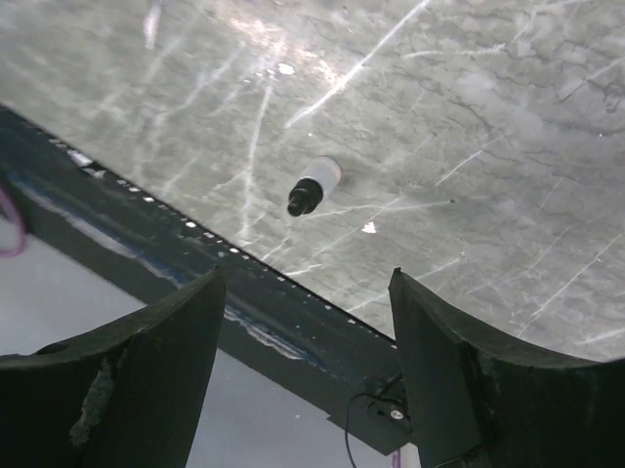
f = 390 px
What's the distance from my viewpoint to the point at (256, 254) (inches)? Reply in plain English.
The point at (256, 254) has a depth from the camera of 11.3 in.

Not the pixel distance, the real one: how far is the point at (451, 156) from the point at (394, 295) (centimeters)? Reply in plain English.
From the point at (451, 156) to the point at (394, 295) it is 10.3 cm.

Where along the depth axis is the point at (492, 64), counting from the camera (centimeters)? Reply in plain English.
The point at (492, 64) sits 18.1 cm from the camera.

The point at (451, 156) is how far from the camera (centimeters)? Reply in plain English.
Seen from the camera, the point at (451, 156) lies at a depth of 20.8 cm.

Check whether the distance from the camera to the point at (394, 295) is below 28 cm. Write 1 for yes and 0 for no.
1

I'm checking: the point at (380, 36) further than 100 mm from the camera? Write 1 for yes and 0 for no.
1

